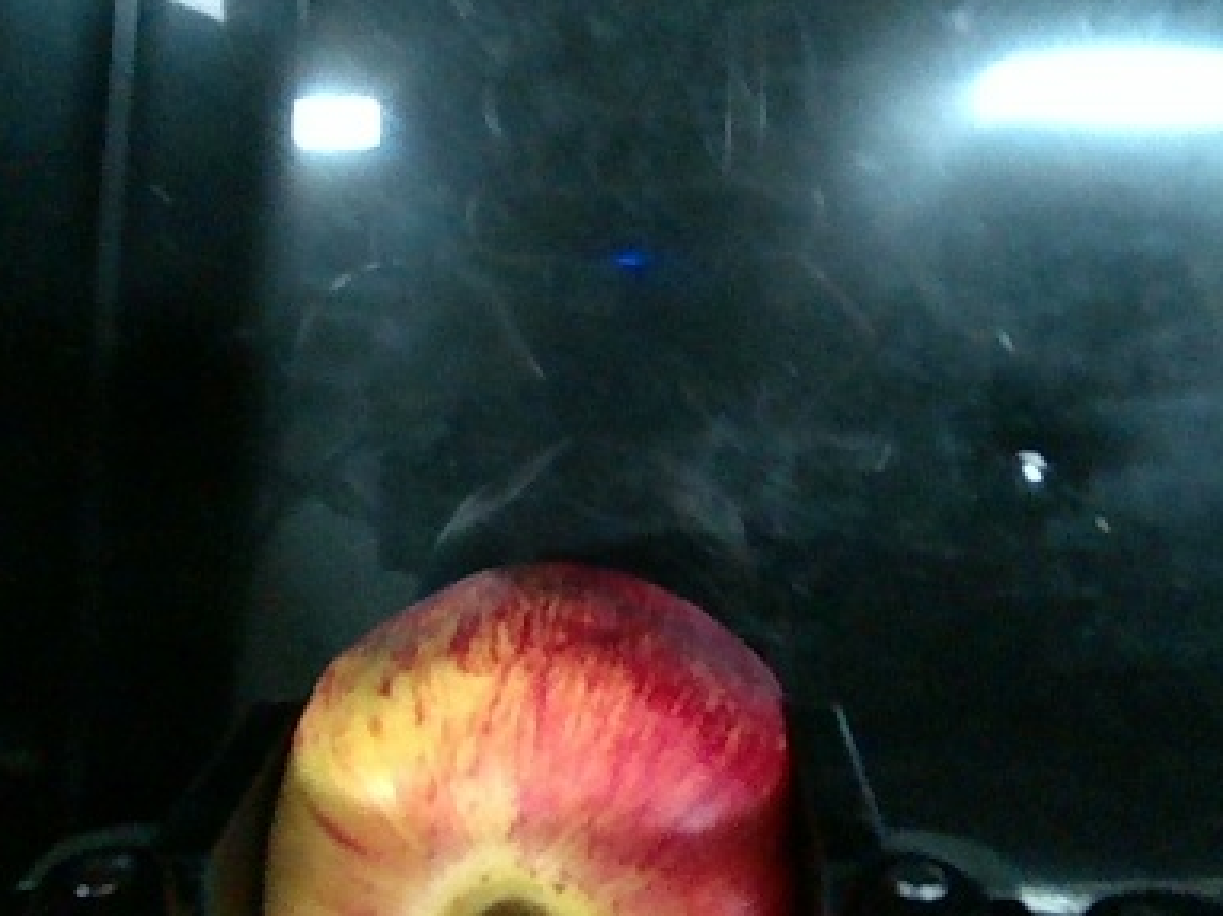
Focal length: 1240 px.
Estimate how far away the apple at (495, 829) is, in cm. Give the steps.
Actual span ≈ 5.6 cm
Endpoints: (273, 829), (787, 829)
Span in the image = 787 − 273 = 514 px
Distance = focal length × actual span ÷ span in the image = 1240 × 5.6 ÷ 514 = 13.5 cm
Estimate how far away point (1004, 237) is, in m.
0.19
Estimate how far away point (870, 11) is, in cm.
18.6
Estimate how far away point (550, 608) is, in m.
0.15
